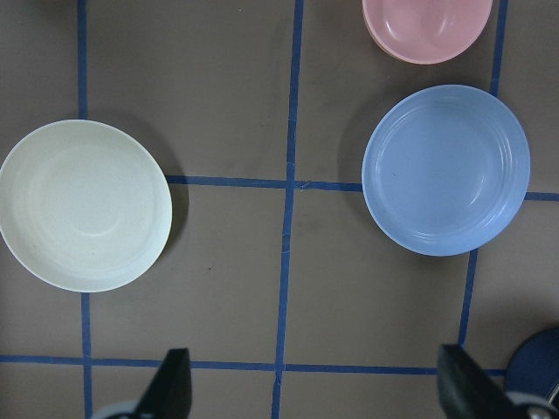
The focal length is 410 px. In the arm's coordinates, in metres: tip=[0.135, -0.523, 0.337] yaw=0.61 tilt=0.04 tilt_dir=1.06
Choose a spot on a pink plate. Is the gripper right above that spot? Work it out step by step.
Pink plate: pixel (417, 30)
Where the gripper would land: (281, 230)
Gap right in the image ≈ 0.160 m
Gap up in the image ≈ 0.229 m
Image right, in the arm's axes = (cos(yaw), sin(yaw)) = (cos(0.61), sin(0.61)) = (0.820, 0.573)
Image up, in the arm's axes = (-sin(yaw), cos(yaw)) = (-0.573, 0.820)
Move = gap right · image right + gap up · image up = 0.160 · (0.820, 0.573) + 0.229 · (-0.573, 0.820) = (0.000, 0.279) m
Target = tip + move = (0.135, -0.523) + (0.000, 0.279) = (0.135, -0.244) m
Length of the move = √(0.000² + 0.279²) = 0.279 m
Lined up (within 0.02 m)? 0.279 ≥ 0.02, so no
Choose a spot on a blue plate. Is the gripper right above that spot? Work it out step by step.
Blue plate: pixel (445, 174)
Where the gripper would land: (281, 230)
Gap right in the image ≈ 0.200 m
Gap up in the image ≈ 0.065 m
Image right, in the arm's axes = (cos(yaw), sin(yaw)) = (cos(0.61), sin(0.61)) = (0.820, 0.573)
Image up, in the arm's axes = (-sin(yaw), cos(yaw)) = (-0.573, 0.820)
Move = gap right · image right + gap up · image up = 0.200 · (0.820, 0.573) + 0.065 · (-0.573, 0.820) = (0.127, 0.168) m
Target = tip + move = (0.135, -0.523) + (0.127, 0.168) = (0.262, -0.355) m
Length of the move = √(0.127² + 0.168²) = 0.211 m
Lined up (within 0.02 m)? 0.211 ≥ 0.02, so no
